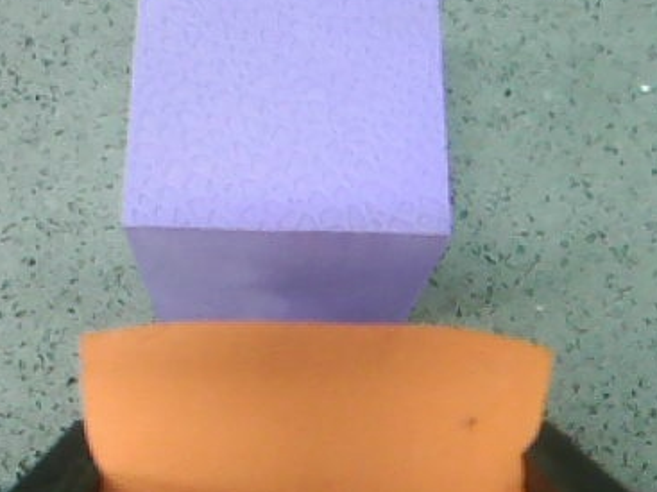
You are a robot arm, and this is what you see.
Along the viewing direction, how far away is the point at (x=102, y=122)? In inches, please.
Its depth is about 9.1 inches.

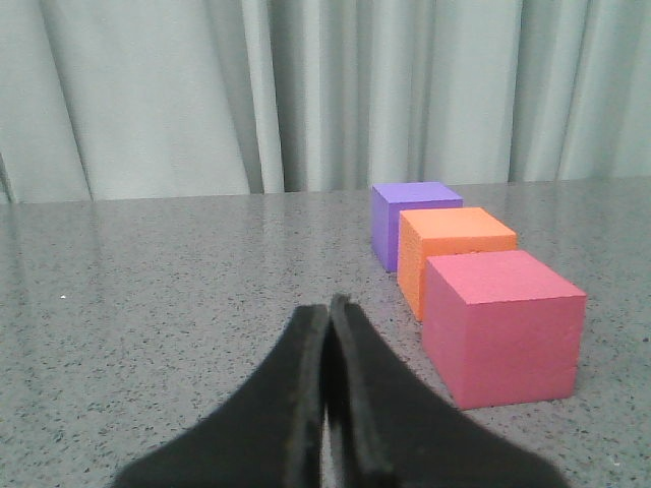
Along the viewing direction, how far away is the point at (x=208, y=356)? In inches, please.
Its depth is about 11.7 inches.

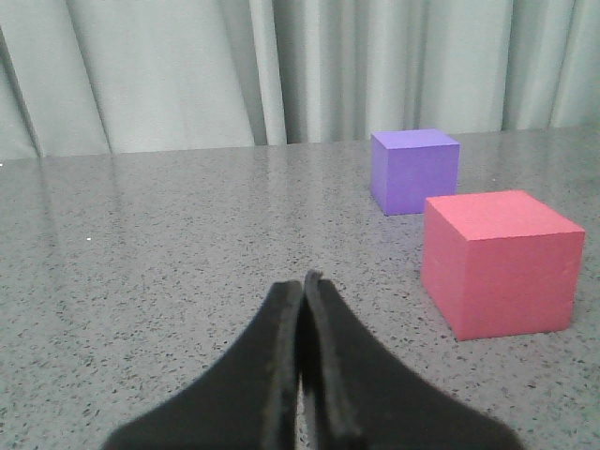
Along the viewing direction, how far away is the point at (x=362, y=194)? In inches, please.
Its depth is about 17.6 inches.

